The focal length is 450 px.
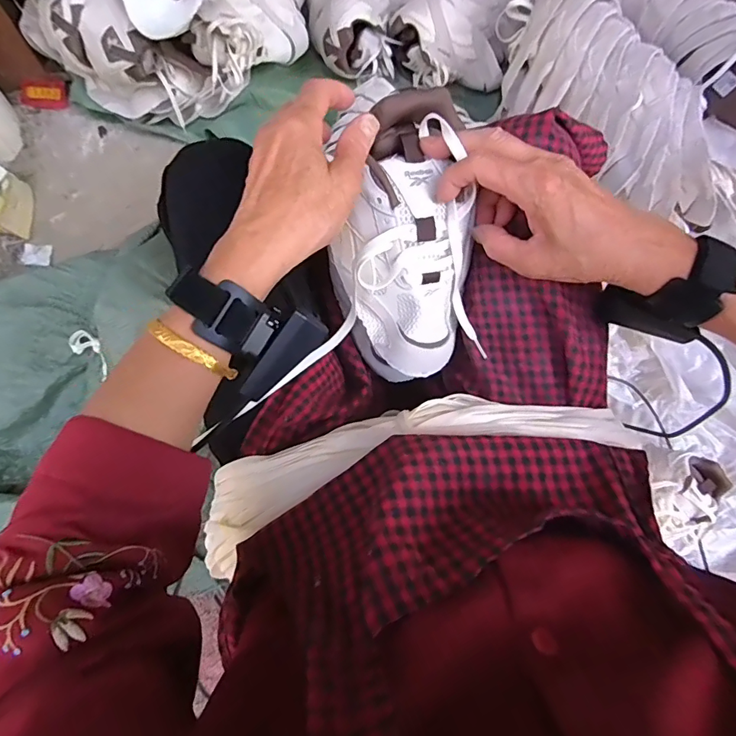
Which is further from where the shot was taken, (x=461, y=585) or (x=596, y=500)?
(x=596, y=500)

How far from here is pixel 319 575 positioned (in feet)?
0.838

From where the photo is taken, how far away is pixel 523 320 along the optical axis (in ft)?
1.209

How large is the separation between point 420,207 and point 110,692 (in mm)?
327

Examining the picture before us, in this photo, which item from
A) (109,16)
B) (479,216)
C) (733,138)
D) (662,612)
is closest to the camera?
(662,612)

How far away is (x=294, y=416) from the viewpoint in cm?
35.7

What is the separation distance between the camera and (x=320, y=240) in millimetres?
279

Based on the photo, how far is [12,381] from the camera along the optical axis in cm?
62.7

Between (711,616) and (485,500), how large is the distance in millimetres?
121

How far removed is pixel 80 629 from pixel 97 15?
0.794 meters

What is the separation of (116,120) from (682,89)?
0.963 m

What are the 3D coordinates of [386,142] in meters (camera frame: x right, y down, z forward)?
(0.014, -0.170, 0.338)

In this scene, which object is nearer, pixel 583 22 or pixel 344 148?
pixel 344 148

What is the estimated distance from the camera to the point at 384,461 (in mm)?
302

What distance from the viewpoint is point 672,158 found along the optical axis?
2.134 ft

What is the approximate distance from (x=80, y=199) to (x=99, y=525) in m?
0.866

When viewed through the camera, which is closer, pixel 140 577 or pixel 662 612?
pixel 662 612

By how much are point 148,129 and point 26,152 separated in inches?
10.64

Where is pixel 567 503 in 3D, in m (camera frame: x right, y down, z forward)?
(0.132, 0.090, 0.297)

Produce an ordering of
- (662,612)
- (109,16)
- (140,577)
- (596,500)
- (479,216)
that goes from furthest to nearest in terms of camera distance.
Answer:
(109,16) > (479,216) > (596,500) > (140,577) > (662,612)

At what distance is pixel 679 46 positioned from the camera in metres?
0.679

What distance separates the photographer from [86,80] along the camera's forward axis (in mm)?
795

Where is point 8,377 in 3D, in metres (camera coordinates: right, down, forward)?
(-0.502, 0.013, 0.626)
